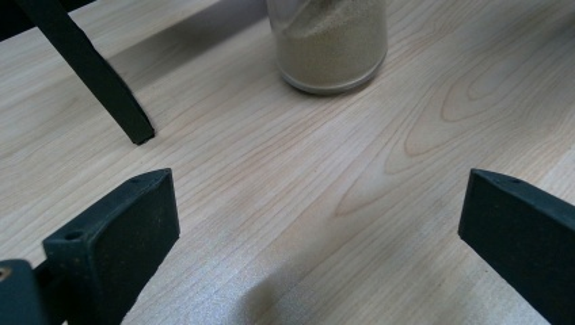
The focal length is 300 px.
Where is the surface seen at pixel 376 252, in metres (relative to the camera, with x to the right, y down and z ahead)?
(0.058, 0.058, 0.189)

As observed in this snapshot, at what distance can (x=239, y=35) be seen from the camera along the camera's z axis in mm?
383

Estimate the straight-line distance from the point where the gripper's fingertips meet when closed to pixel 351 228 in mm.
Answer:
102

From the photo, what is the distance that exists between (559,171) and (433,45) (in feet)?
0.57

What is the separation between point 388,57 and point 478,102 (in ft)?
0.33

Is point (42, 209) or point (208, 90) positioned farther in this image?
point (208, 90)

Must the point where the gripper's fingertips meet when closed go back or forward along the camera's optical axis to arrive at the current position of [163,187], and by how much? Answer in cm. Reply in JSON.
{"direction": "back", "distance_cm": 2.8}

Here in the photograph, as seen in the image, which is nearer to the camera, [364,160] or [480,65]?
[364,160]

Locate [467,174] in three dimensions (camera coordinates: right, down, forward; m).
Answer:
(0.132, 0.008, 0.214)

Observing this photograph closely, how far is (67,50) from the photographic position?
223 mm

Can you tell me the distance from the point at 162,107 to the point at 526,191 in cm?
31.6

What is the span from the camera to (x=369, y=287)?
177 millimetres

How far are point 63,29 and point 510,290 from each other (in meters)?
0.34

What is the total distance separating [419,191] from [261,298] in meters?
0.13

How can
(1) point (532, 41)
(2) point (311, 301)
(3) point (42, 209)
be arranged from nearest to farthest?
(2) point (311, 301), (3) point (42, 209), (1) point (532, 41)

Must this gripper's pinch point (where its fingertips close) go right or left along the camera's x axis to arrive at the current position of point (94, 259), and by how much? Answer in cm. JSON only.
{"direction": "left", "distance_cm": 4.8}

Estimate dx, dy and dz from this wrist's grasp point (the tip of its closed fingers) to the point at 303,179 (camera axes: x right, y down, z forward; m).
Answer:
(0.003, 0.005, 0.119)

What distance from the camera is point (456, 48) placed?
0.992 ft

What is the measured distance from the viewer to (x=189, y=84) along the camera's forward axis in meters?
0.33

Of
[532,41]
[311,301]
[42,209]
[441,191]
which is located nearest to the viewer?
[311,301]

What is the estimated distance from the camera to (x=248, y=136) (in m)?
0.27

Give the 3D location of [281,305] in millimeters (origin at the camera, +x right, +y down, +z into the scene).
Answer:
(-3, 86, 178)

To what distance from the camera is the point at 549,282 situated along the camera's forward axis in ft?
0.23

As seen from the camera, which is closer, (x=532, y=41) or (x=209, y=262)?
(x=209, y=262)

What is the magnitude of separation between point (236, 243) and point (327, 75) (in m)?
0.17

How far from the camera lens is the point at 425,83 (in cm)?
27.7

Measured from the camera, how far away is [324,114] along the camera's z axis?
0.892 ft
